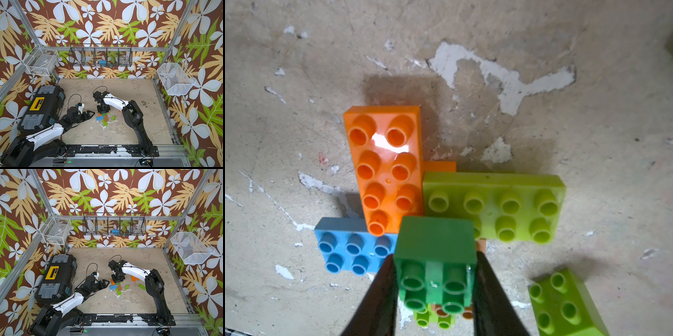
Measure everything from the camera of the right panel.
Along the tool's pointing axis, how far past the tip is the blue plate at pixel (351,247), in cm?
Approx. 2.1 centimetres
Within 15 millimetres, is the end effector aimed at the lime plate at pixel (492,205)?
No
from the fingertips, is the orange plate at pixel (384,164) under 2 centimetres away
No
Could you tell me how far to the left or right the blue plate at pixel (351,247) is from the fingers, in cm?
4.6 centimetres to the left
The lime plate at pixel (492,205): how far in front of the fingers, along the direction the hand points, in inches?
Approx. 0.6 inches
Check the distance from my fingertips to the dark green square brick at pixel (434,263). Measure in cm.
Approx. 1.4 centimetres
